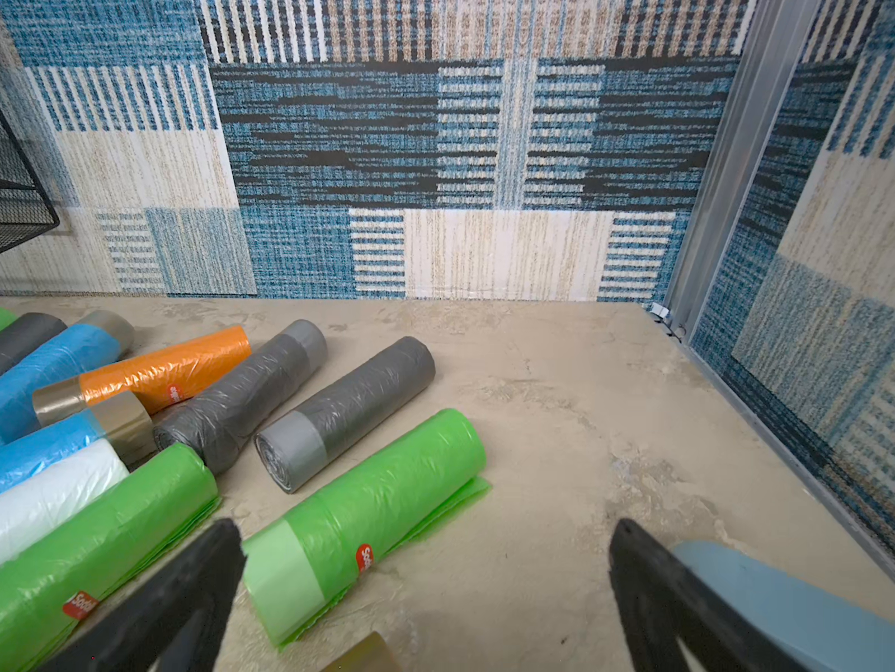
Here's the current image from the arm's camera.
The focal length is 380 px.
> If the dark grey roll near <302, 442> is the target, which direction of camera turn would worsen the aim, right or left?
right
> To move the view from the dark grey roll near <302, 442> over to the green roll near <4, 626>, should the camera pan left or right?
left
